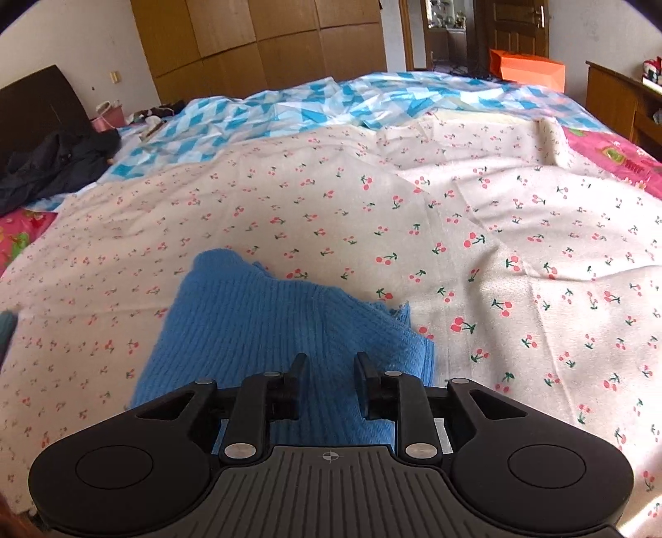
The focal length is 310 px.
more distant of pixel (300, 90) / pixel (195, 75): pixel (195, 75)
pixel (546, 376) or pixel (310, 27) farther away: pixel (310, 27)
further back: pixel (495, 213) or pixel (255, 345): pixel (495, 213)
pixel (550, 397) camera distance: 5.4 in
true distance pixel (255, 345) to pixel (550, 397): 7.1 in
